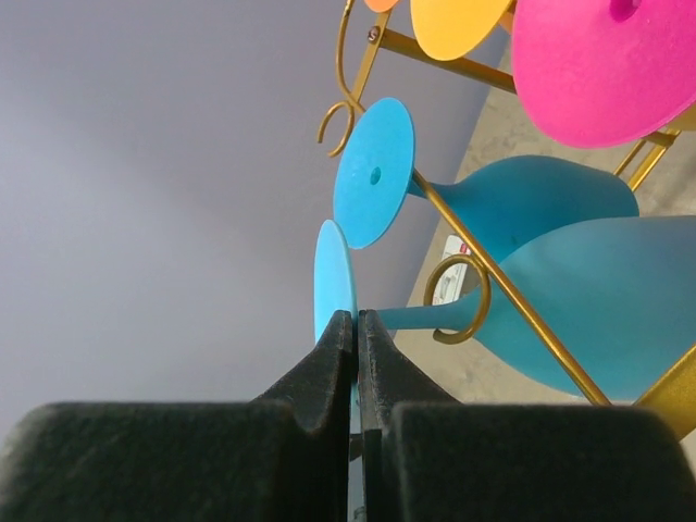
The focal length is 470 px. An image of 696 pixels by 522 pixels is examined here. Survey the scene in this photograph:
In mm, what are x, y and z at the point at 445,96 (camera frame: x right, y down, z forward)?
(139, -234, 670)

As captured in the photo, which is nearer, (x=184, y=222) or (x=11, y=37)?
(x=11, y=37)

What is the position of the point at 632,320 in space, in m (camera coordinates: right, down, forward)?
(0.103, 0.021, 0.166)

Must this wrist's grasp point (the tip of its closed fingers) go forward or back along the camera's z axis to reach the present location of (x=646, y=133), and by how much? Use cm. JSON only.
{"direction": "back", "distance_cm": 3.9}

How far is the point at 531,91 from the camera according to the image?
0.145 metres

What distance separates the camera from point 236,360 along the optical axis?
737 mm

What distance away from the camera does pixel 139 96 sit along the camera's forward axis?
542mm

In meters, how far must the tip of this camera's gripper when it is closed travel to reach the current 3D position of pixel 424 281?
0.605

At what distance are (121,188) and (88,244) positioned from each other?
0.270 ft

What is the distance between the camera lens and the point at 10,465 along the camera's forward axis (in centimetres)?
3.2

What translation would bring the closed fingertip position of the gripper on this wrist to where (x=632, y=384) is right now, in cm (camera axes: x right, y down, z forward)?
(10.3, 2.8, 2.1)

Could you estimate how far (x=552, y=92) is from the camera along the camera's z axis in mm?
137

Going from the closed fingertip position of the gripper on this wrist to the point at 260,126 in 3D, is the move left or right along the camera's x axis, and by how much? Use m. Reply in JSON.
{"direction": "left", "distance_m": 0.113}

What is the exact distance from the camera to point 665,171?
0.432 meters

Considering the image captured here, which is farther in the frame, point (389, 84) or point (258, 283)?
point (258, 283)

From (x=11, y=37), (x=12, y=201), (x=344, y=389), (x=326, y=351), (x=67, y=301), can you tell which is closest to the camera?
(x=344, y=389)

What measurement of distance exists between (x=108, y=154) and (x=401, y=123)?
1.502 ft

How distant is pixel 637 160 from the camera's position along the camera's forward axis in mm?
454

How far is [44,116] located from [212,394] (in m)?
0.448

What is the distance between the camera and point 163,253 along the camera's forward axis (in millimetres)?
627

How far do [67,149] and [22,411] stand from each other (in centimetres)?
37.0

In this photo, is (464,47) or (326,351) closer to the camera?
(326,351)

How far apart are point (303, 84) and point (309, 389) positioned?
57.4 cm

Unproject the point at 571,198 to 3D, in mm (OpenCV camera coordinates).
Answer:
(127, -35, 264)

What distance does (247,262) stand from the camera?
67.4cm

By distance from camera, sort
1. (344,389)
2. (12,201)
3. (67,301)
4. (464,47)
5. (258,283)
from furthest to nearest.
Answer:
(258,283), (67,301), (12,201), (464,47), (344,389)

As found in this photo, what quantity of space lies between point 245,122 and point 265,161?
56 millimetres
